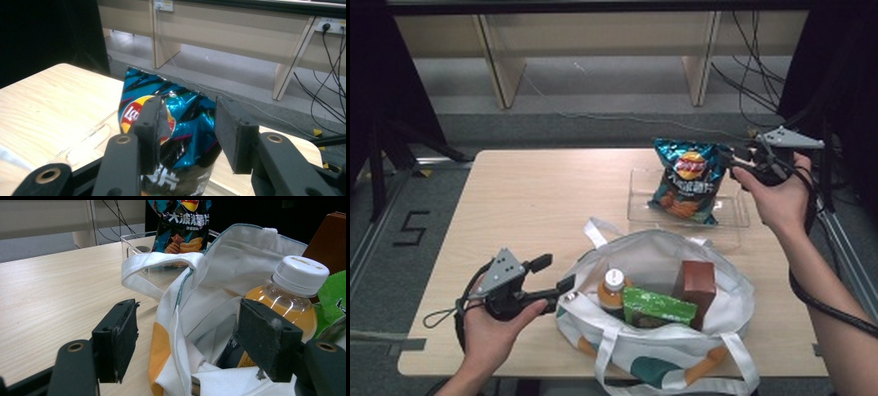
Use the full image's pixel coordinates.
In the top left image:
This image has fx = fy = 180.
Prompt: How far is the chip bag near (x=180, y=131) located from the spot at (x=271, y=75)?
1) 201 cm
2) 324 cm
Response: 1

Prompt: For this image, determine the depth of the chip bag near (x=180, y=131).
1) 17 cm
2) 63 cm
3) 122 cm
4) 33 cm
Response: 1

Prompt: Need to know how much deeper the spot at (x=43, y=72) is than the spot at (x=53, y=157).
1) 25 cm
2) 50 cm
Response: 1

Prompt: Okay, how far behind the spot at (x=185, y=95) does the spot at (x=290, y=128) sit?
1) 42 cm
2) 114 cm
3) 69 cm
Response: 2

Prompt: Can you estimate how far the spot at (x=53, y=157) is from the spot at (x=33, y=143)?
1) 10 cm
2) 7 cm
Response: 2

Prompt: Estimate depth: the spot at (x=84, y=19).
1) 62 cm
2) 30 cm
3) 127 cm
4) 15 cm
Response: 3

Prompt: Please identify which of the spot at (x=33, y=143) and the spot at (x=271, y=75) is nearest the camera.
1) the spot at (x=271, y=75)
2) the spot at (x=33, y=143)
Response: 2

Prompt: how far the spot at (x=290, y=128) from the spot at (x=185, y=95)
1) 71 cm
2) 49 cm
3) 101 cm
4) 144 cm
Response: 4

